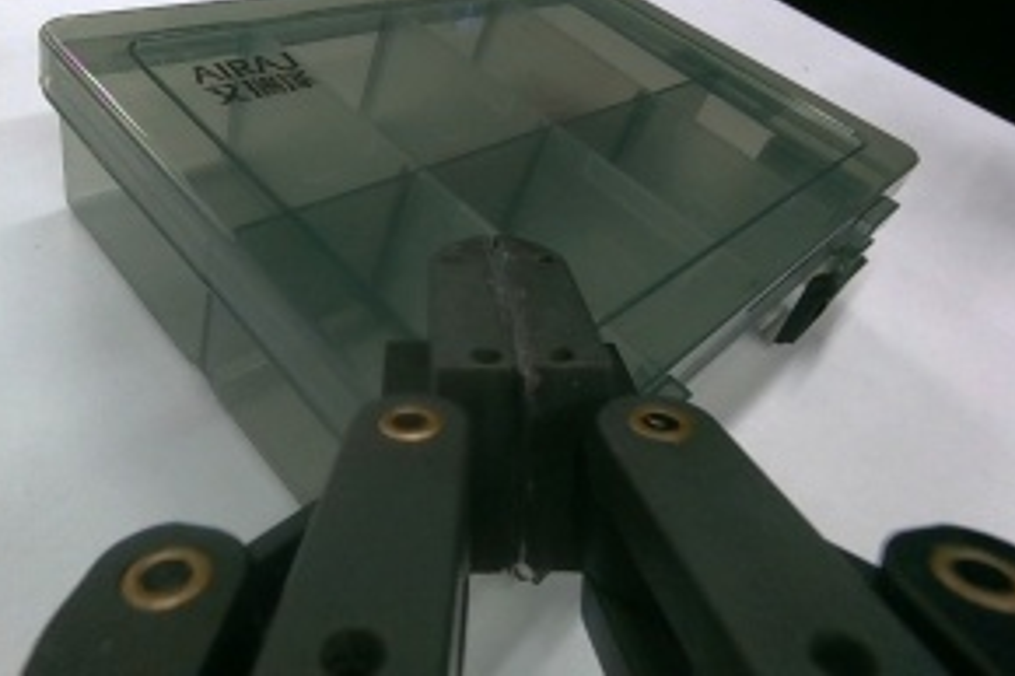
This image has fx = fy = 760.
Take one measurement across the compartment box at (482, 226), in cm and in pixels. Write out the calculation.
True size ≈ 19.9 cm
Opposite edges: (117, 263), (890, 186)
Apparent size = √((890 − 117)² + (263 − 186)²) = 777 px
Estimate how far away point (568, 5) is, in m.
0.267
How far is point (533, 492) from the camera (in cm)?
7.8
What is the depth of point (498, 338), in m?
0.085
